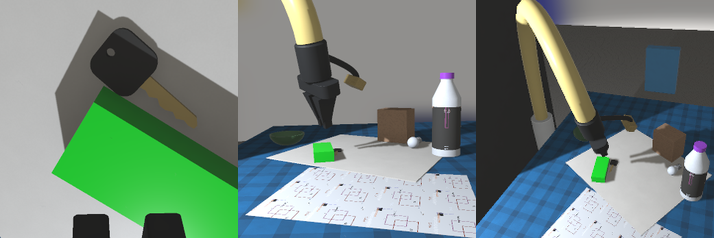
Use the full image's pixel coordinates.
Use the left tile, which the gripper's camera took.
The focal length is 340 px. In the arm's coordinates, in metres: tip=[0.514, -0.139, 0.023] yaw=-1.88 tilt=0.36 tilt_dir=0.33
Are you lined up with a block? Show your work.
Block: at (166, 179)
Spot straight below the gripper: (138, 159)
Error right in the image ≈ 0.012 m
Error up in the image ≈ -0.009 m
Image right, in the arm's axes = (cos(yaw), sin(yaw)) = (cos(-1.88), sin(-1.88)) = (-0.304, -0.953)
Image up, in the arm's axes = (-sin(yaw), cos(yaw)) = (0.953, -0.304)
Move = error right × image right + error up × image up = 0.012 × (-0.304, -0.953) + (-0.009) × (0.953, -0.304) = (-0.012, -0.009) m
Target = tip + move = (0.514, -0.139) + (-0.012, -0.009) = (0.502, -0.148) m
Distance to move = √((-0.012)² + (-0.009)²) = 0.015 m
Lined up (within 0.02 m)? 0.015 < 0.02, so yes
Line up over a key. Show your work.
Key: at (135, 72)
Spot straight below the gripper: (138, 159)
Error right in the image ≈ -0.004 m
Error up in the image ≈ 0.032 m
Image right, in the arm's axes = (cos(yaw), sin(yaw)) = (cos(-1.88), sin(-1.88)) = (-0.304, -0.953)
Image up, in the arm's axes = (-sin(yaw), cos(yaw)) = (0.953, -0.304)
Move = error right × image right + error up × image up = -0.004 × (-0.304, -0.953) + 0.032 × (0.953, -0.304) = (0.032, -0.006) m
Target = tip + move = (0.514, -0.139) + (0.032, -0.006) = (0.546, -0.145) m
Distance to move = √(0.032² + (-0.006)²) = 0.033 m
Lined up to begin with (within 0.02 m)? 0.033 ≥ 0.02, so no
